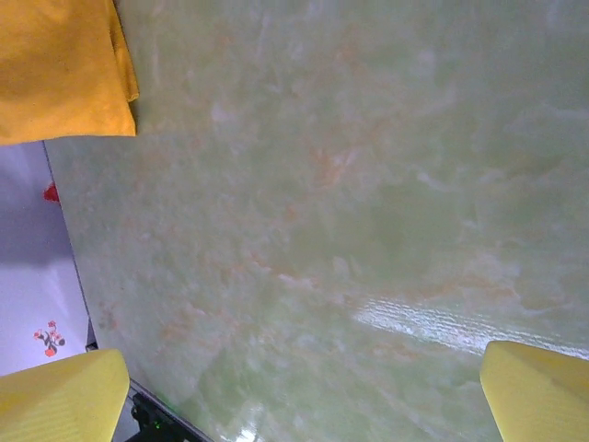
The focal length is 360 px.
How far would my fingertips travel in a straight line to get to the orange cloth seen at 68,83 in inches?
approximately 14.6 in
